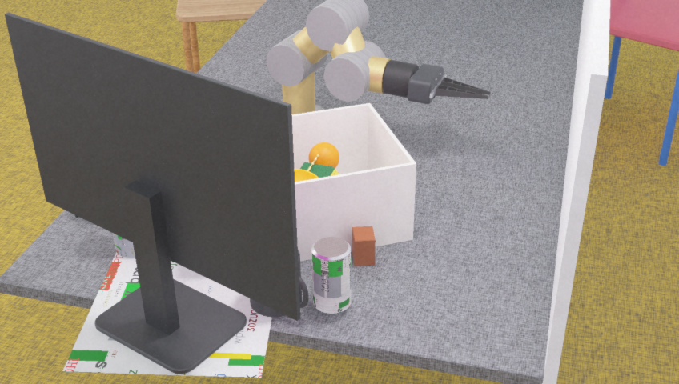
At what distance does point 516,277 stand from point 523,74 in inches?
34.82

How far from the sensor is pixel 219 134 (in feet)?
3.937

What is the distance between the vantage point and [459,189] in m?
1.863

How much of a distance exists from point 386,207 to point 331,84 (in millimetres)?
363

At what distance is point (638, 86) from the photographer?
12.130 feet

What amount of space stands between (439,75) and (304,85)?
0.329 meters

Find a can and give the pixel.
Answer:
(331, 274)

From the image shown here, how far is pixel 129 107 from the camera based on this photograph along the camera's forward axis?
1.295 m

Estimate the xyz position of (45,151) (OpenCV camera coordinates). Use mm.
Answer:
(-496, -68, 1490)

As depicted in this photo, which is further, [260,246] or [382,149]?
[382,149]

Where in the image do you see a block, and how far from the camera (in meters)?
(363,246), 1.615 meters

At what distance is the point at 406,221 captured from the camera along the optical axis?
1.679 m

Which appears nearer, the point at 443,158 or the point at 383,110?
the point at 443,158

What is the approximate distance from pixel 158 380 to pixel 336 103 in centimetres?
84.0

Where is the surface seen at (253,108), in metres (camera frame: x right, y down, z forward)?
(-0.111, -0.108, 1.137)

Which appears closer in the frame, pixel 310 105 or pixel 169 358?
pixel 169 358

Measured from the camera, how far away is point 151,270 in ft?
4.617

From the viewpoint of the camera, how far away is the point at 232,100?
1154mm

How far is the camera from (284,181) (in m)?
1.165
